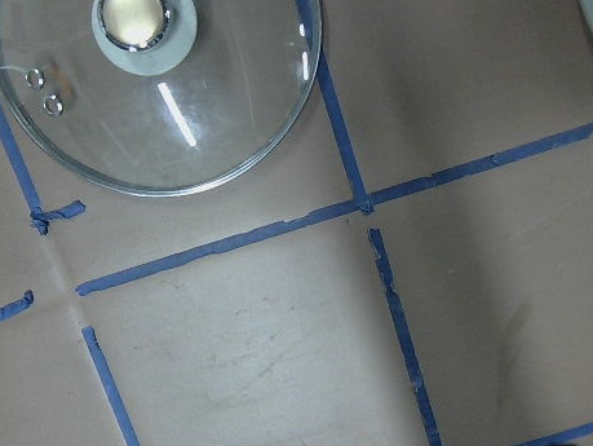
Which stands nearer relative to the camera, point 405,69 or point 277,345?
point 405,69

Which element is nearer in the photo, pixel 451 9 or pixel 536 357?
pixel 451 9

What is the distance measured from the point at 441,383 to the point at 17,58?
16.12 inches

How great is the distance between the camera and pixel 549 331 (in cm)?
47.3

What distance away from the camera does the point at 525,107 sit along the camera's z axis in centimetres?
44.5

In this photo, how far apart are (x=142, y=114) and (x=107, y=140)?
3.3 cm

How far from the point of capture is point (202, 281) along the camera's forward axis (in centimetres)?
47.1

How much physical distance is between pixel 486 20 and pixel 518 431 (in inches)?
12.92

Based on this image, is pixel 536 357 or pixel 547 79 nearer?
pixel 547 79

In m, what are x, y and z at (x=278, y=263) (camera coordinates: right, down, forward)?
(-0.014, 0.031, 0.467)

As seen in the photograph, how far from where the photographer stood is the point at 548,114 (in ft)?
1.46

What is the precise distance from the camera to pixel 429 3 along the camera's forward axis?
0.43 meters

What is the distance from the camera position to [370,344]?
1.565ft

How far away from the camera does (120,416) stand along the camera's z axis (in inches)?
19.29

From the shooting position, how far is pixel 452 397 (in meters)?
0.48

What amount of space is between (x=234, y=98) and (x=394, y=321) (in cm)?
21.2

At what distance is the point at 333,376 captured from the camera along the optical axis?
0.48 m

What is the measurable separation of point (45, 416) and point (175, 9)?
1.108 ft

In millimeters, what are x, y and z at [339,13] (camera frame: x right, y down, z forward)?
(31, -151, 437)

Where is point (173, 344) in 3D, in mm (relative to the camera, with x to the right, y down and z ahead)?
(-98, 98, 479)

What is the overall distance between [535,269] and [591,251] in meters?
0.04
